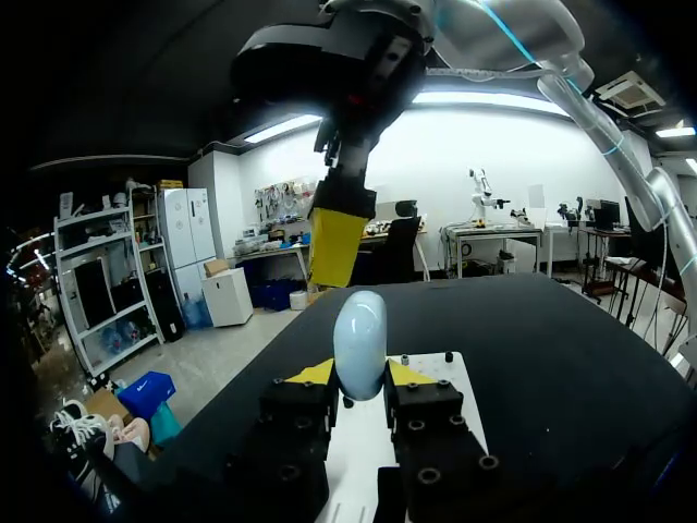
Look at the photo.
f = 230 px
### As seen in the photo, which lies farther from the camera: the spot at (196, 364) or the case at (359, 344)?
spot at (196, 364)

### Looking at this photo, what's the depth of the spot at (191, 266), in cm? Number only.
247.2

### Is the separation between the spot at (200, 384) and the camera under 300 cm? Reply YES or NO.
YES

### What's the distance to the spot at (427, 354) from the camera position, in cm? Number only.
30.5

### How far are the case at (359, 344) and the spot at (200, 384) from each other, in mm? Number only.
1935

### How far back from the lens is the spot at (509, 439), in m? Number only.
0.143

